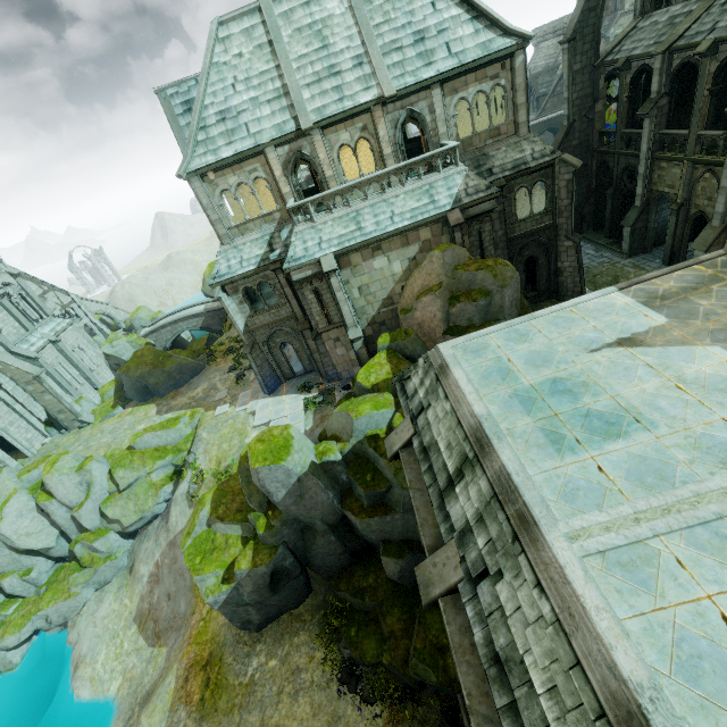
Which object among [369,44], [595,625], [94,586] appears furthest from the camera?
[94,586]

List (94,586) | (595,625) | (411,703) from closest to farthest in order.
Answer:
1. (595,625)
2. (411,703)
3. (94,586)

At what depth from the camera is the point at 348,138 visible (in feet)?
63.9

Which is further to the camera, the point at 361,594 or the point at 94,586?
the point at 94,586

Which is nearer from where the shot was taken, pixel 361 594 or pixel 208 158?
pixel 361 594

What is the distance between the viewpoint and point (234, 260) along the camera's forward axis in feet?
70.3

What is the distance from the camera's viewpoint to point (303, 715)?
14156 mm

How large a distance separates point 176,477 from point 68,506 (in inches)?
272

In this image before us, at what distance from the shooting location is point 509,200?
834 inches

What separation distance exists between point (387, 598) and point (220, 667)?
8.24 meters

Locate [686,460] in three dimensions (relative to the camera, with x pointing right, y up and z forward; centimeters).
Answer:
(456, -137, 513)

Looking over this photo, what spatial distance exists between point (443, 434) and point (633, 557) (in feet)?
12.7

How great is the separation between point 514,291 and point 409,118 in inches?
426

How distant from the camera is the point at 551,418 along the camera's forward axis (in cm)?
638

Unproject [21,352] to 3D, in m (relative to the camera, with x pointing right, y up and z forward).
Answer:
(-31.00, 0.98, 32.91)

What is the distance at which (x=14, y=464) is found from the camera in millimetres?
24922

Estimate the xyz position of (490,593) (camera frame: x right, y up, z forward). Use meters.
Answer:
(1.95, -3.54, 5.59)

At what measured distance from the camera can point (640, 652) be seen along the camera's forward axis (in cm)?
375

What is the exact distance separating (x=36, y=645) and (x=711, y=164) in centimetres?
5232

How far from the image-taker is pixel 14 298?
34906 millimetres

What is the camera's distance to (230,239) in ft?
70.2

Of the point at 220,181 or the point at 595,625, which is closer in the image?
the point at 595,625

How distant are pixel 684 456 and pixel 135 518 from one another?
28681mm
